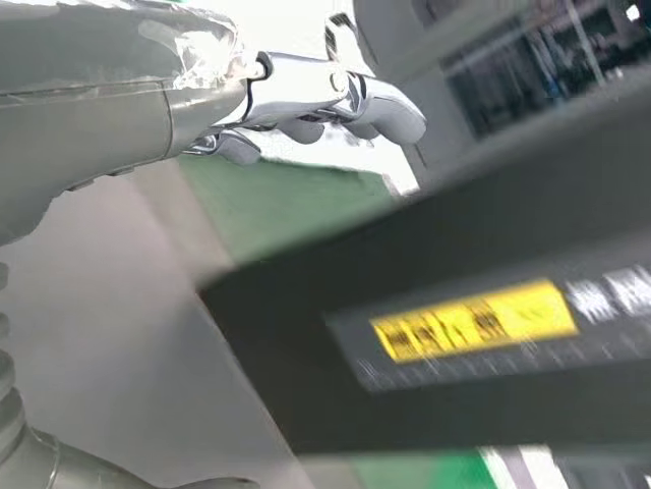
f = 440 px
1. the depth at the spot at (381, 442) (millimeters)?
242 millimeters from the camera.
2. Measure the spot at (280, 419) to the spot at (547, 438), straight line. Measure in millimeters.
Roughly 154 millimeters.
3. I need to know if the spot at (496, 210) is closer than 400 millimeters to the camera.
Yes
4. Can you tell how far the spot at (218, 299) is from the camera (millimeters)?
The depth is 263 millimeters.
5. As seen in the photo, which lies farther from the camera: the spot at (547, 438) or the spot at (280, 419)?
My answer is the spot at (280, 419).
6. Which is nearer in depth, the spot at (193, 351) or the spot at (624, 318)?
The spot at (624, 318) is nearer the lens.
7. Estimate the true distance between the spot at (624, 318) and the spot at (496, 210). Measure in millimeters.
Just about 59 millimeters.
